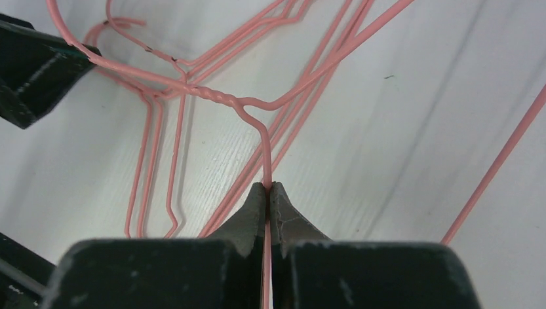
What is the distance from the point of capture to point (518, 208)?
0.228 metres

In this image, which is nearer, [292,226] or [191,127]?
[292,226]

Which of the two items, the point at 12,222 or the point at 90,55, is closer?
the point at 90,55

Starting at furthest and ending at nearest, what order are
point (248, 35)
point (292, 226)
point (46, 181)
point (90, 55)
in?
point (46, 181), point (248, 35), point (90, 55), point (292, 226)

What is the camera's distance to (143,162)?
0.929 feet

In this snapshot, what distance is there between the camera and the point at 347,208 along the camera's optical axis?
25.0cm

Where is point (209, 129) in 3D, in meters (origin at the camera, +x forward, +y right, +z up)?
(0.273, -0.061, 0.024)

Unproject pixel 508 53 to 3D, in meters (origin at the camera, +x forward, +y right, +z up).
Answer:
(0.233, 0.194, 0.083)

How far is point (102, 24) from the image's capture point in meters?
0.296

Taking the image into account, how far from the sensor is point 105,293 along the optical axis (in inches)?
1.19

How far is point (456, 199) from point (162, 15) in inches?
12.75

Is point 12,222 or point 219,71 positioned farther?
point 12,222

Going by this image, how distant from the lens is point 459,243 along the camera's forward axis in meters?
0.234

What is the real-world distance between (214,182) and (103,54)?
0.600 ft

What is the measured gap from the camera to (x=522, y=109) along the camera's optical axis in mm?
230

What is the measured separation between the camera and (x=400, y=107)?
0.245 m

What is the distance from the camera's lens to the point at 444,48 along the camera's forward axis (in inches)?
9.49

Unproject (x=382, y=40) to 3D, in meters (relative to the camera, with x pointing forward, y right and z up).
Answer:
(0.250, 0.097, 0.100)

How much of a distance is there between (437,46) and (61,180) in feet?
1.281

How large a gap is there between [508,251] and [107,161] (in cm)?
37.4

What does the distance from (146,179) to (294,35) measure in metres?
0.200

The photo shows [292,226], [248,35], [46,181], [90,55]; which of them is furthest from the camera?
[46,181]

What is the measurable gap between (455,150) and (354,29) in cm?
13.7
